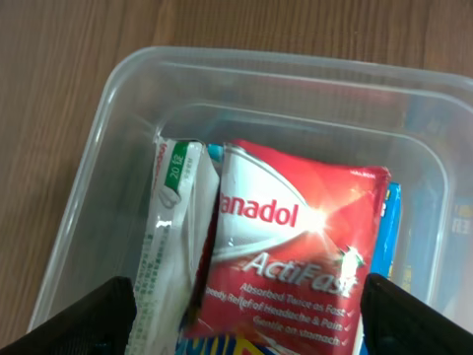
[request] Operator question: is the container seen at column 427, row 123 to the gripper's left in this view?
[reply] Nope
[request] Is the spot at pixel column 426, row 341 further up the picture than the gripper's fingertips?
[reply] Nope.
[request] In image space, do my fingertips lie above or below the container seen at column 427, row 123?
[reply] The fingertips appear below the container seen at column 427, row 123 in the picture.
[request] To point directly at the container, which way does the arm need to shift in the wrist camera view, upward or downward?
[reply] In the gripper's camera frame, the direction toward the container is up.
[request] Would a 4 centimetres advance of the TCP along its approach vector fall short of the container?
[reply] Yep
